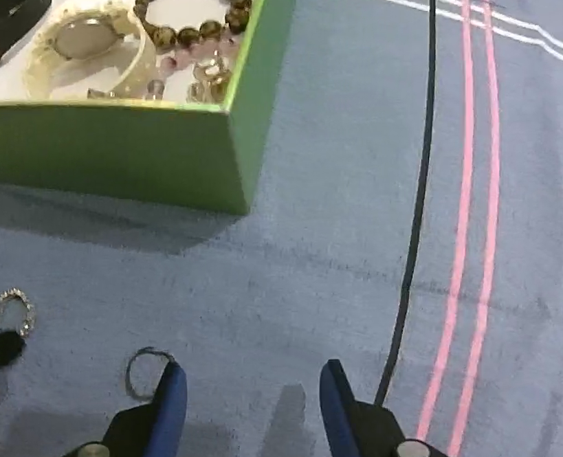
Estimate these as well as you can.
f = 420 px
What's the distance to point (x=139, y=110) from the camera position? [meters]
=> 0.106 m
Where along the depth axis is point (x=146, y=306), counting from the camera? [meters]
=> 0.160 m
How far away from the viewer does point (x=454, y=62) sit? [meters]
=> 0.201 m
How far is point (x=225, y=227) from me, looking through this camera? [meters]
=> 0.171 m
